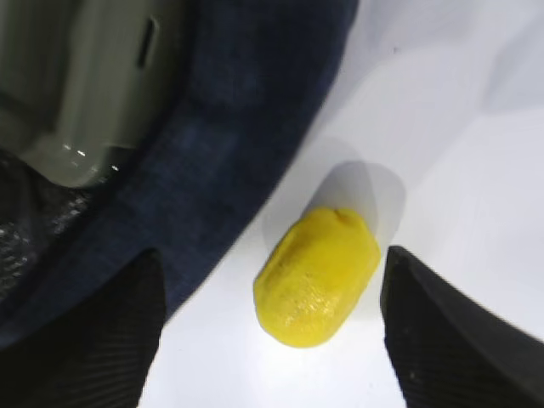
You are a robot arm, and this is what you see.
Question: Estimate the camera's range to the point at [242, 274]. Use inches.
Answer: 10.0in

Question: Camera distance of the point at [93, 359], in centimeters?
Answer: 7.6cm

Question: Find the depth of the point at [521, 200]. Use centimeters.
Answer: 17.7cm

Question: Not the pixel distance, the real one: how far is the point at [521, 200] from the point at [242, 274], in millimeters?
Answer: 154mm

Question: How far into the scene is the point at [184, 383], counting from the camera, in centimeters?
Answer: 28.6cm

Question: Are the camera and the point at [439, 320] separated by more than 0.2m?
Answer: No

